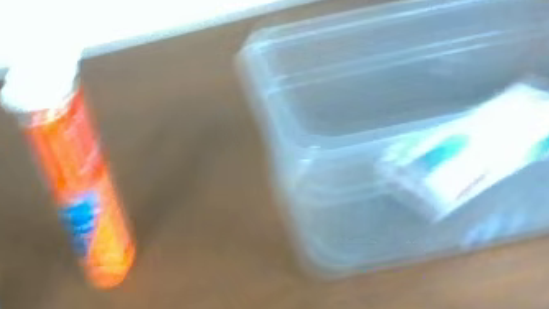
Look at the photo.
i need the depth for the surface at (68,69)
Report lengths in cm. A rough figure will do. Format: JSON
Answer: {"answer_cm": 25}
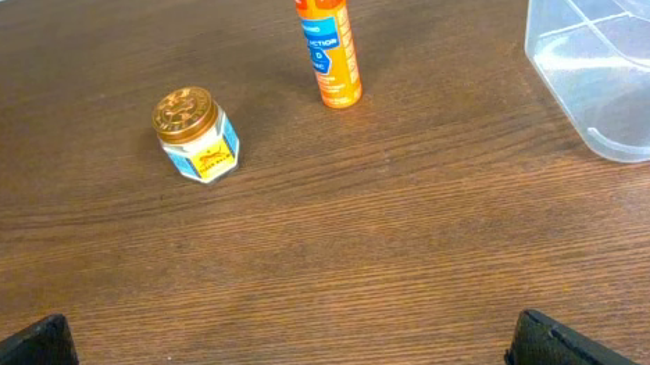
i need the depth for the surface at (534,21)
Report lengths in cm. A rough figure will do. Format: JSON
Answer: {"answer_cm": 26}
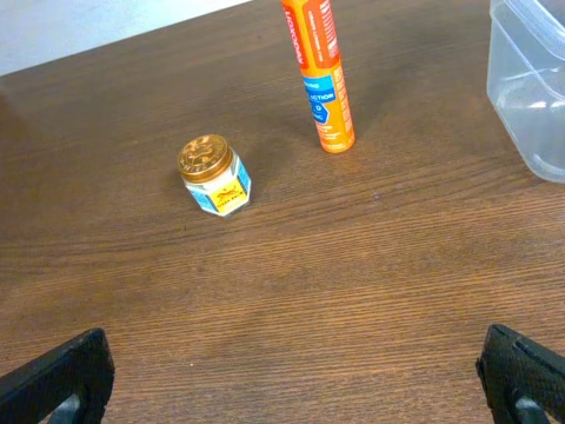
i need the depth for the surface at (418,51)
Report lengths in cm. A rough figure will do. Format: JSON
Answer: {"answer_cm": 36}
